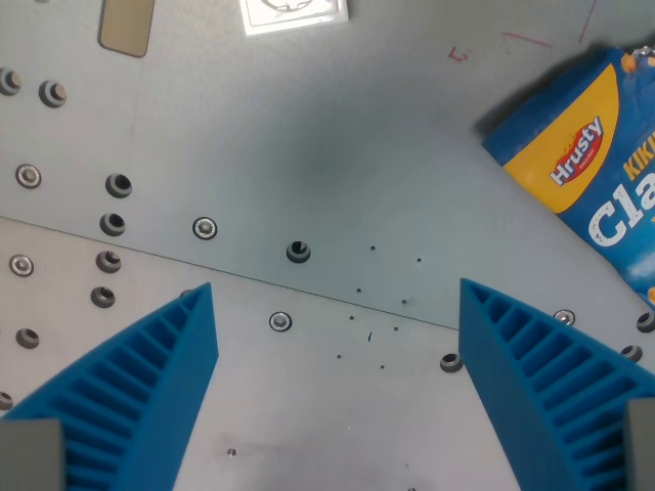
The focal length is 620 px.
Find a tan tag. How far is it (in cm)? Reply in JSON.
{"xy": [125, 25], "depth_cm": 43.4}
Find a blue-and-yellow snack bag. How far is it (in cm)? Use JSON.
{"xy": [593, 169], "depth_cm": 45.5}
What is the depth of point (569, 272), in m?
0.527
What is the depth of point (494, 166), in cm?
48.4
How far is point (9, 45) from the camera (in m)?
0.440
